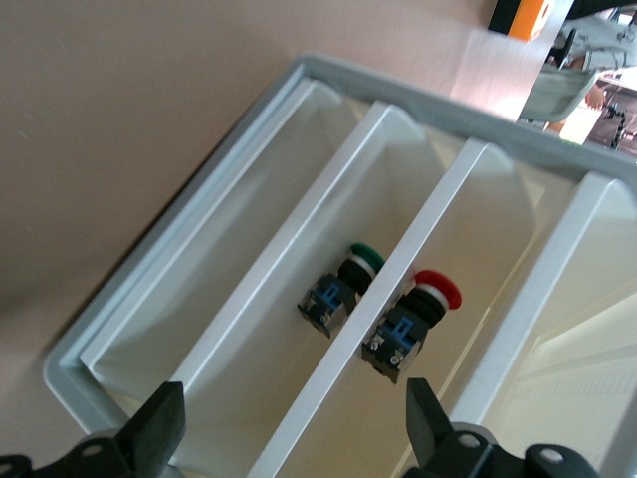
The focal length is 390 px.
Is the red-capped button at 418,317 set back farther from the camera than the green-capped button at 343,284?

no

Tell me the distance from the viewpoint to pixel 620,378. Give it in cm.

20.9cm

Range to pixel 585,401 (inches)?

8.8in

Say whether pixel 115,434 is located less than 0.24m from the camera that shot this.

yes

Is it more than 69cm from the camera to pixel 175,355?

no

